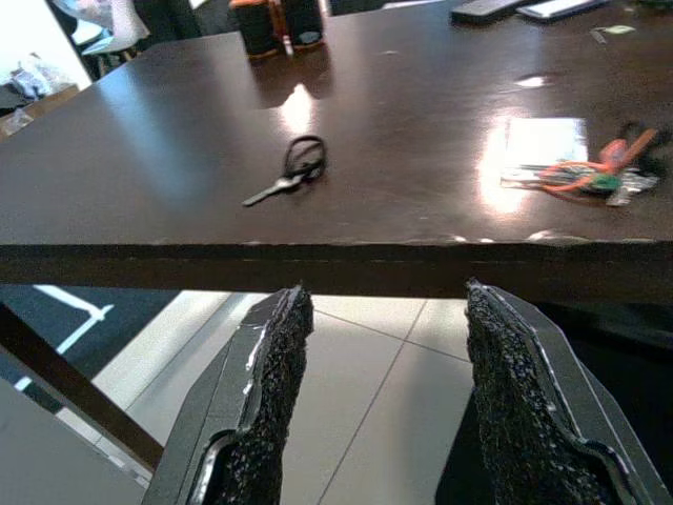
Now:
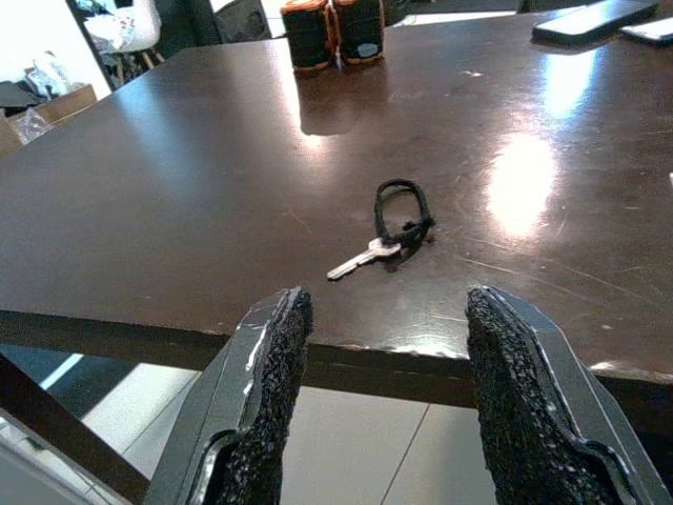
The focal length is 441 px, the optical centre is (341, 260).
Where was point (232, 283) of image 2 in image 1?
[178, 214]
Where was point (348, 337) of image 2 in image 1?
[253, 237]
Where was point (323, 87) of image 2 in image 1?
[274, 72]
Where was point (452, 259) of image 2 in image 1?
[336, 185]
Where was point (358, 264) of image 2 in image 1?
[269, 194]
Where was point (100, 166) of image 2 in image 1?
[80, 144]
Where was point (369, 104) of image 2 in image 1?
[304, 82]
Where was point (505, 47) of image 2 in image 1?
[425, 29]
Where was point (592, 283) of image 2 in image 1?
[425, 191]
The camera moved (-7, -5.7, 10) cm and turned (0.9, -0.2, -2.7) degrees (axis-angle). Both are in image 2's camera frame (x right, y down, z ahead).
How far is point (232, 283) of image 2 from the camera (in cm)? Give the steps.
Same point in image 1: (178, 214)
Lens distortion: small
With the camera's turn undone = (178, 214) rotated by (-0.9, 0.2, 2.7) degrees = (182, 213)
Disparity in y = 213 - 283 = -70 px
Pixels from centre = 213 - 260 = -47 px
Depth = (focal length * move down - pixels from centre * move ahead) / disparity = (441 * (-5.7) - (-47) * 10) / (-70) = (-2513.7 - (-470)) / (-70) = -2043.7 / (-70) = 29.2 cm
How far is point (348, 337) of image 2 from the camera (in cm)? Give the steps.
Same point in image 1: (253, 237)
Lens distortion: small
With the camera's turn undone = (253, 237) rotated by (-0.9, 0.2, 2.7) degrees = (256, 240)
Disparity in y = 240 - 337 = -97 px
Pixels from centre = 240 - 260 = -20 px
Depth = (focal length * move down - pixels from centre * move ahead) / disparity = (441 * (-5.7) - (-20) * 10) / (-97) = (-2513.7 - (-200)) / (-97) = -2313.7 / (-97) = 23.9 cm
